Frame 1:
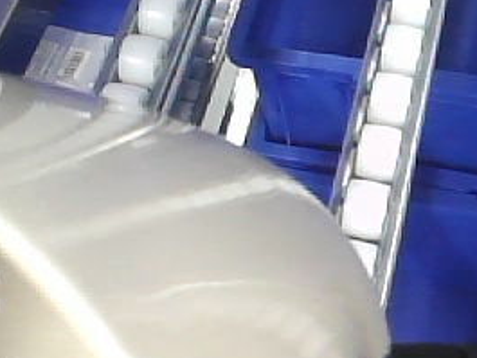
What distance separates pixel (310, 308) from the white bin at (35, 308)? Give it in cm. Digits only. 7.7
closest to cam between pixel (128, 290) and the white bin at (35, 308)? pixel (128, 290)
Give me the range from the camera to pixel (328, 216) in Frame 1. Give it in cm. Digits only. 13.2
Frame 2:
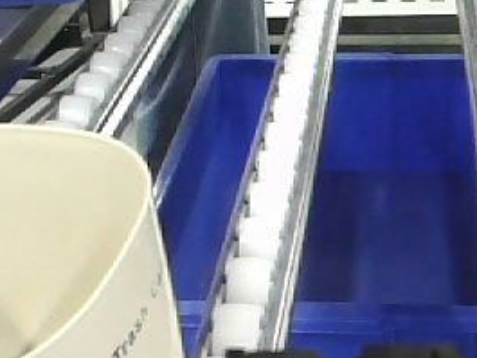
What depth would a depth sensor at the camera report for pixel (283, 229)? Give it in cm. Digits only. 50.0
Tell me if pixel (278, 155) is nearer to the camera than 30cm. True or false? False.
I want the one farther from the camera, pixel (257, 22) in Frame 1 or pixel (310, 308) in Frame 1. pixel (257, 22) in Frame 1
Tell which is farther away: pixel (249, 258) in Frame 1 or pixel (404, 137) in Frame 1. pixel (404, 137) in Frame 1
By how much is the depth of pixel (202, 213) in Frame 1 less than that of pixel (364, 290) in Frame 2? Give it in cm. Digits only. 79.8
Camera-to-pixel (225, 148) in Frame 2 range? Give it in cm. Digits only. 107.2
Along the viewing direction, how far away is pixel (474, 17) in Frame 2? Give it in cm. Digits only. 66.1
